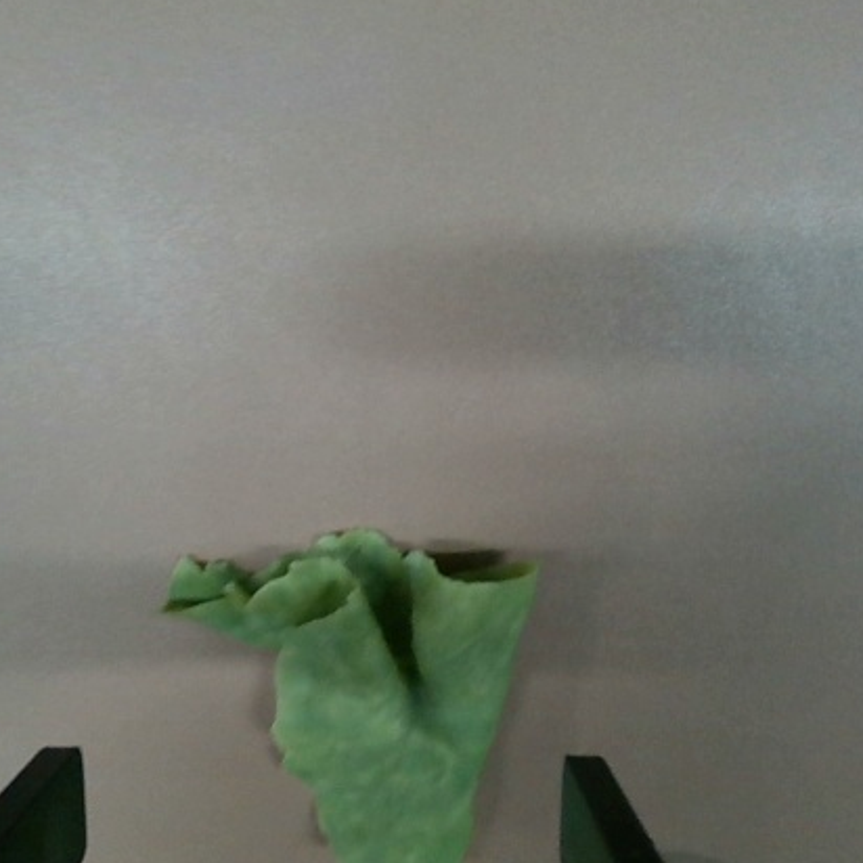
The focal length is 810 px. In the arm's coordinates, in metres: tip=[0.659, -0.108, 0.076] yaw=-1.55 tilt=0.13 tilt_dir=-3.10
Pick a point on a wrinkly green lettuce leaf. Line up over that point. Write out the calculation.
Wrinkly green lettuce leaf: at (394, 650)
Where the gripper would land: (337, 662)
Gap right in the picture ~ 0.017 m
Gap up in the picture ~ 0.000 m
Picture right, in the arm's axes = (cos(yaw), sin(yaw)) = (cos(-1.55), sin(-1.55)) = (0.021, -1.000)
Picture up, in the arm's axes = (-sin(yaw), cos(yaw)) = (1.000, 0.021)
Move = gap right * picture right + gap up * picture up = 0.017 * (0.021, -1.000) + 0.000 * (1.000, 0.021) = (0.000, -0.017) m
Target = tip + move = (0.659, -0.108) + (0.000, -0.017) = (0.659, -0.125) m
Length of the move = sqrt(0.000**2 + (-0.017)**2) = 0.017 m
Already lined up (within 0.02 m)? 0.017 < 0.02, so yes
